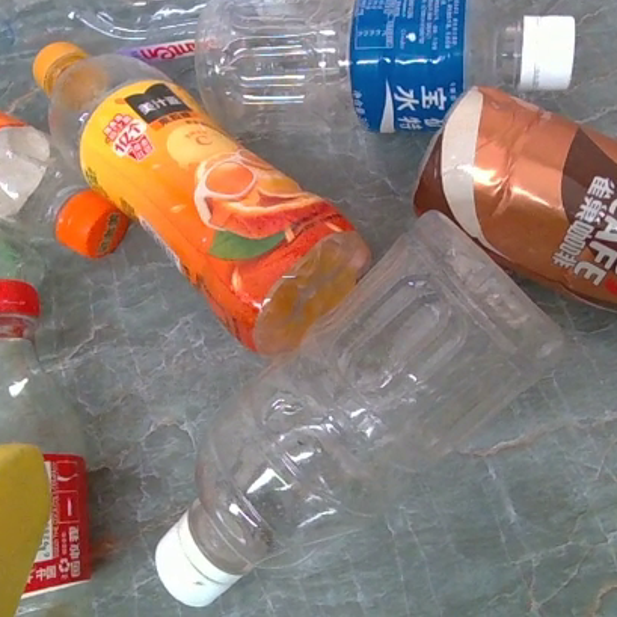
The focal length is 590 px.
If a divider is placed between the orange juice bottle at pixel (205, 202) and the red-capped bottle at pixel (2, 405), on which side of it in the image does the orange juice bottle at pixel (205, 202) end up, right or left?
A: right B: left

A: right

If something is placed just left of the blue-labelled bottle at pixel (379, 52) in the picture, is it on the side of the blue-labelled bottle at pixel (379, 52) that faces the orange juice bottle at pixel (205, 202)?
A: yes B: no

A: yes

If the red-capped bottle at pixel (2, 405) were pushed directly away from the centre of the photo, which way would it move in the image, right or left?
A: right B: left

B: left

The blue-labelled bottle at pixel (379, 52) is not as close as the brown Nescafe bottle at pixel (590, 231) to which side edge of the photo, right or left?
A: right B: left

A: right

